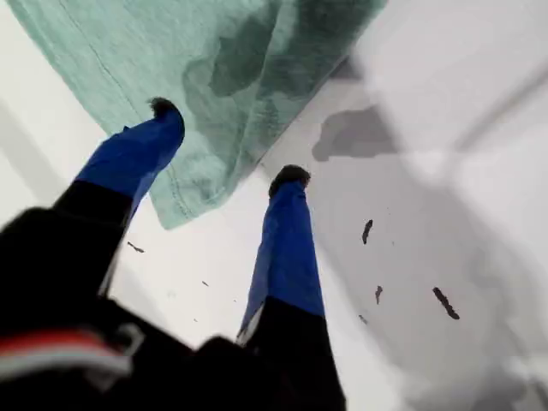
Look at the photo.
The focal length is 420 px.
the depth at the spot at column 426, row 219? (Unit: cm) -> About 14.9 centimeters from the camera.
Measure the straight-line distance from the spot at column 356, row 157 to the spot at column 348, row 62. (Unit: cm) -> 3.3 centimeters or so.
Work out how far the spot at column 236, row 291 is from the camera's viewpoint. (Unit: cm) -> Depth: 21.6 centimeters.
